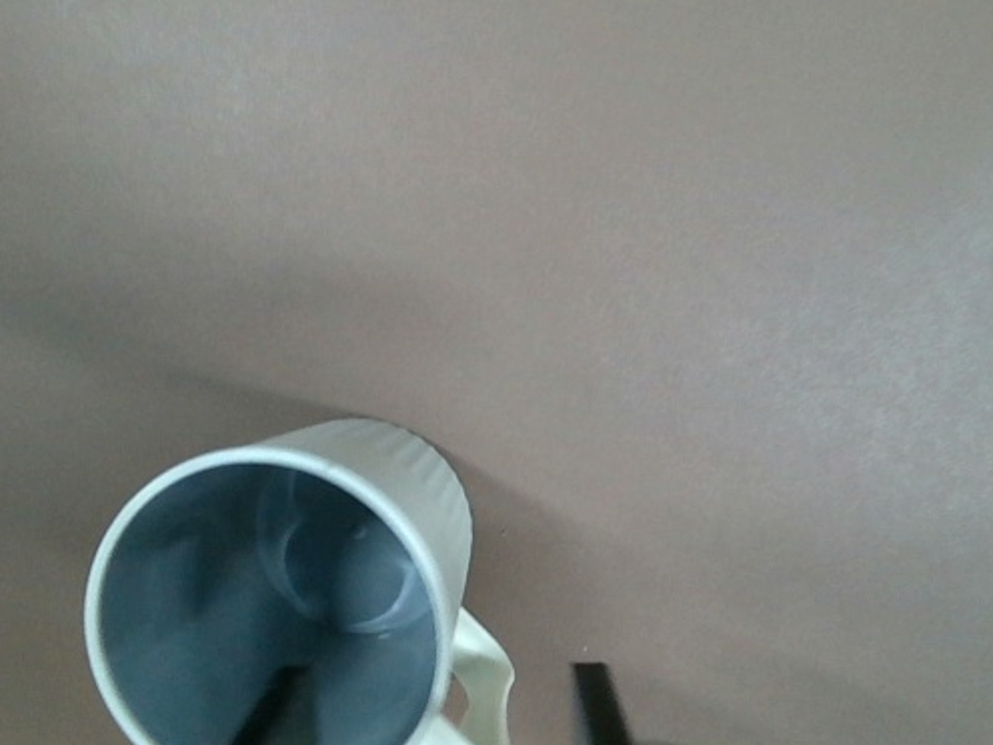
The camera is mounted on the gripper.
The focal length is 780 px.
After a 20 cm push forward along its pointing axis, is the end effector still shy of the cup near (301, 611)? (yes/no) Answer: No.
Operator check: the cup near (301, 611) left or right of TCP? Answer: Left.
